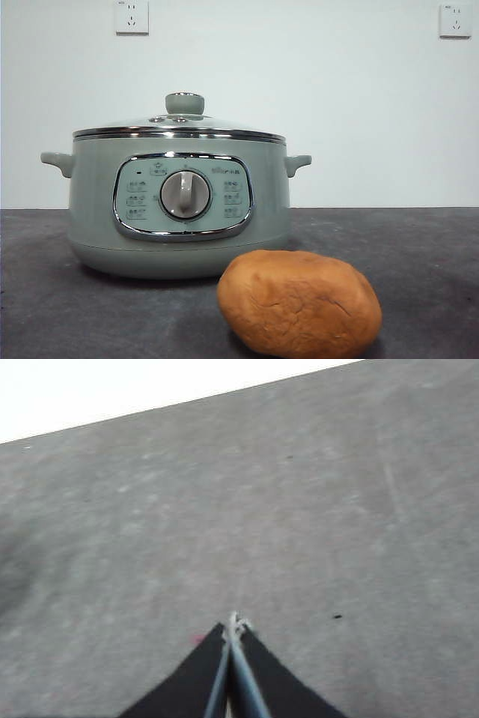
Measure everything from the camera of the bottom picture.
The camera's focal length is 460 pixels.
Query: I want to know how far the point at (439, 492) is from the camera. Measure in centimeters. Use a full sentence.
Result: From where the picture was taken, the point at (439, 492) is about 38.1 cm away.
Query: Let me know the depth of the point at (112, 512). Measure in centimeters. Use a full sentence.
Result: Along the camera's viewing axis, the point at (112, 512) is 47.5 cm out.
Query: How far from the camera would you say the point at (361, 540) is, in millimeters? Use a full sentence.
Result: The distance between the lens and the point at (361, 540) is 350 mm.
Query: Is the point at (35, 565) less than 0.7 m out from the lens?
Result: yes
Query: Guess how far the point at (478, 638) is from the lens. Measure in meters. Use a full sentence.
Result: From where the picture was taken, the point at (478, 638) is about 0.257 m away.
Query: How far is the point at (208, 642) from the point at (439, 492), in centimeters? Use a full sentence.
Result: The direct distance between the point at (208, 642) and the point at (439, 492) works out to 32.5 cm.
